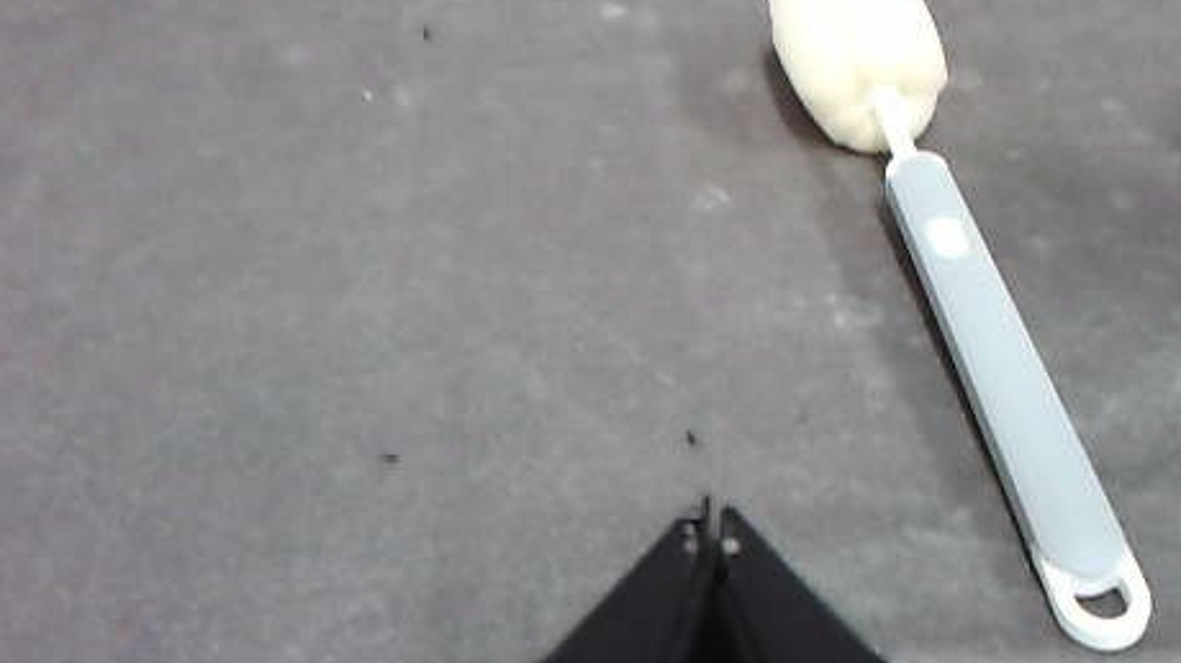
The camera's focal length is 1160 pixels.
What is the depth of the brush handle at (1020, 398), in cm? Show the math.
Real size ≈ 1.9 cm
Edge pixels: (976, 418), (1051, 385)
Size in pixels = √((1051 - 976)² + (418 - 385)²) = 82 px
Depth = focal length × real size / size in pixels = 1160 × 1.9 / 82 = 26.9 cm
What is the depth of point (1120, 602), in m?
0.244
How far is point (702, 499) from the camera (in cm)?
26.7
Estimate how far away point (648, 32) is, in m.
0.472
